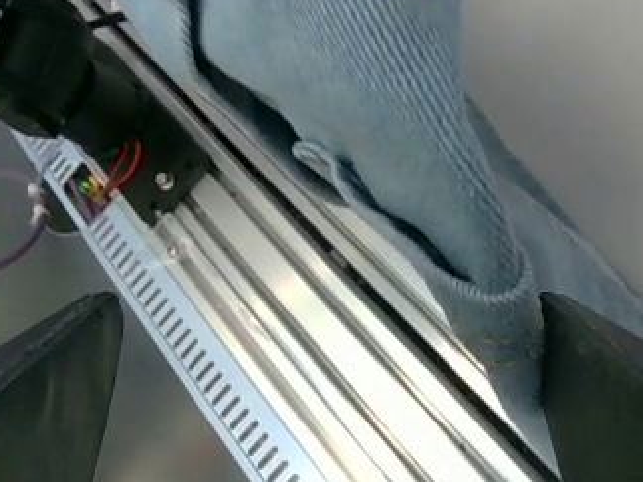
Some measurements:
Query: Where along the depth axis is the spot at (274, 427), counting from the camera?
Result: 487 mm
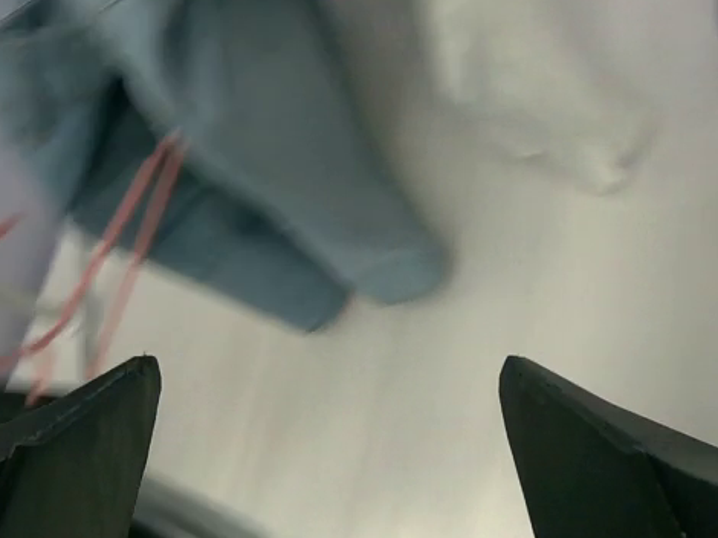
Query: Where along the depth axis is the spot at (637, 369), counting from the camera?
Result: 468 mm
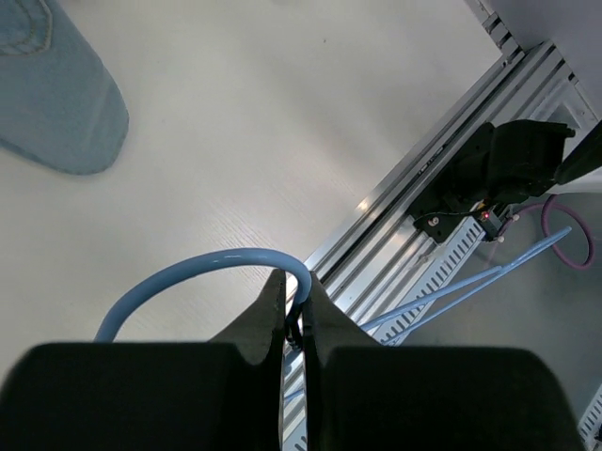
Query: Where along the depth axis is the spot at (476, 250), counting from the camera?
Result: 535 mm
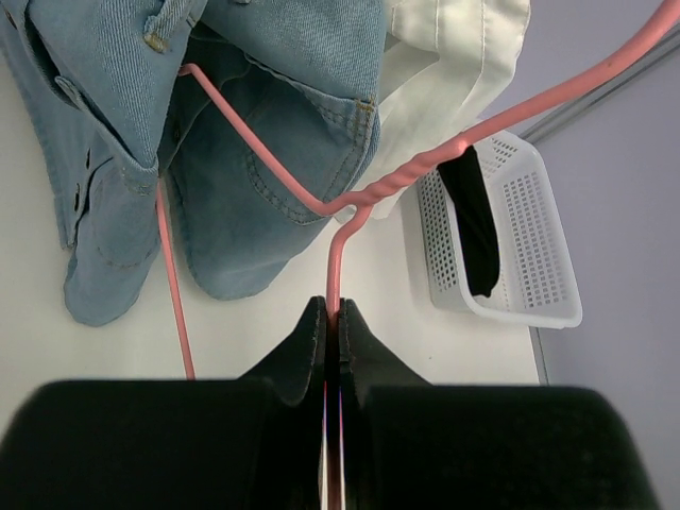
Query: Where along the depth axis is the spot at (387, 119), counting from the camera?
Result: 415 mm
